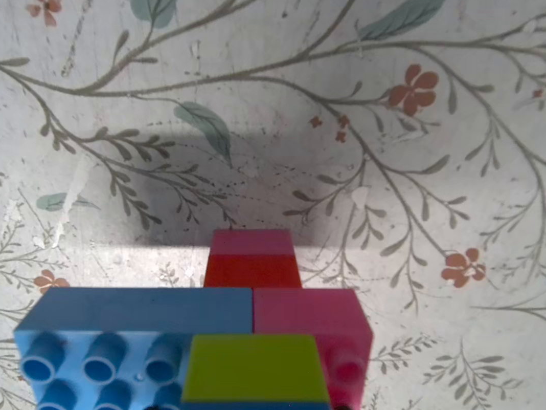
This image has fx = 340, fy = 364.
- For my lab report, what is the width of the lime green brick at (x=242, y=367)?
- ~1.6 centimetres
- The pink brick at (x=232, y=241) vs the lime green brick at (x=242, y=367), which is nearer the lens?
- the lime green brick
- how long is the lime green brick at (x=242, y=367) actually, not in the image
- ~3.1 centimetres
